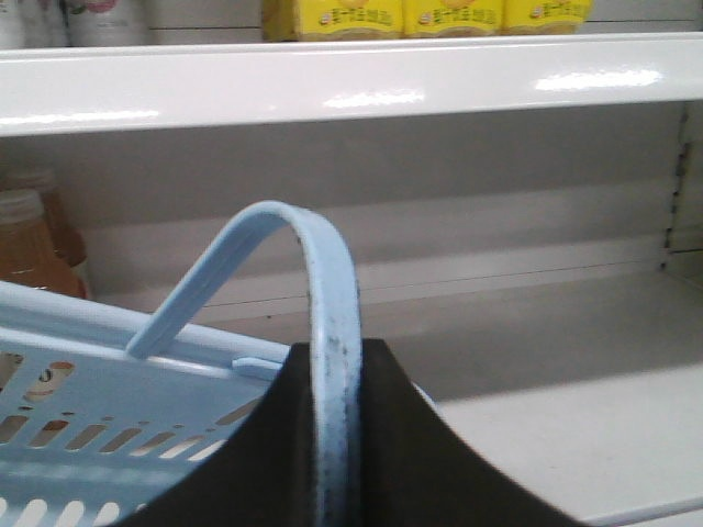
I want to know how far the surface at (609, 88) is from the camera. about 25.7 cm
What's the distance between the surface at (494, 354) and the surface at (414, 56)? about 39.1 cm
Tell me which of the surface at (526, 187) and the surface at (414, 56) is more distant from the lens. the surface at (526, 187)
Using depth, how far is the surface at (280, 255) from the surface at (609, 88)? about 42.4 cm
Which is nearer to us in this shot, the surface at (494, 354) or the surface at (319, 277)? the surface at (319, 277)
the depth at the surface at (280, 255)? about 62.4 cm
